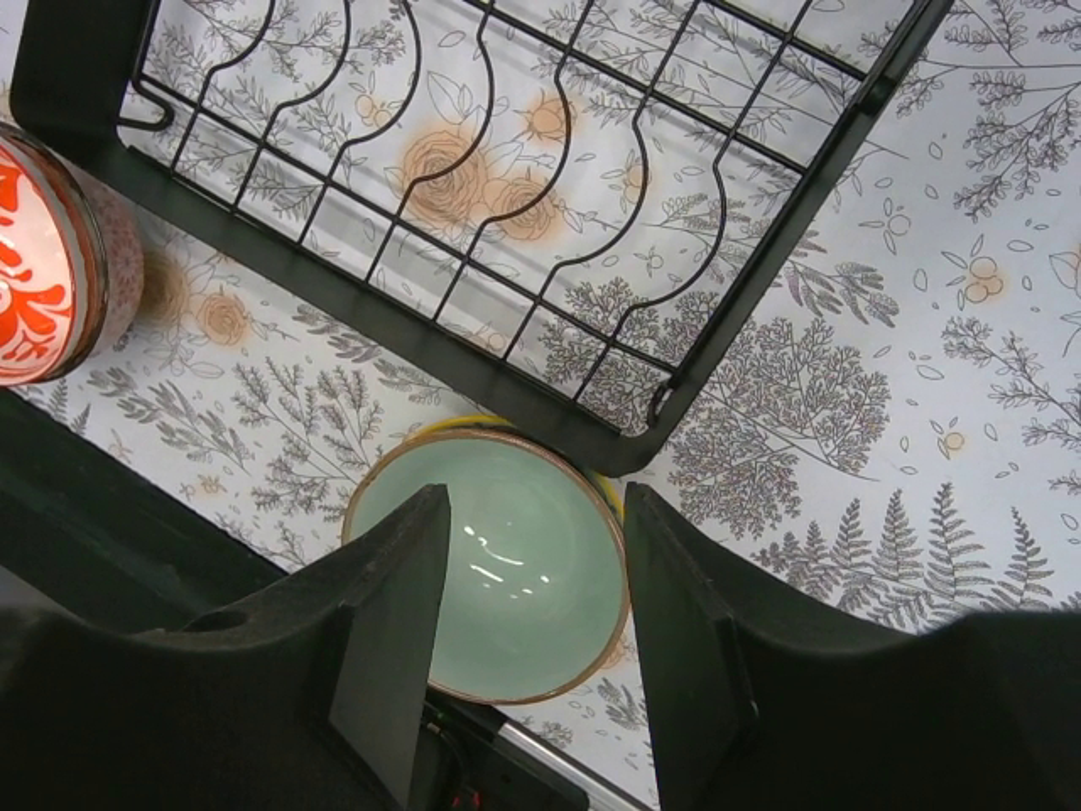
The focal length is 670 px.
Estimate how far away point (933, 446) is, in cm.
28.2
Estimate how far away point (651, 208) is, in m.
0.283
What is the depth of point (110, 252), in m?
0.289
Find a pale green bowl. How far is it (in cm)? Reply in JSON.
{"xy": [534, 592], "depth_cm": 29.4}
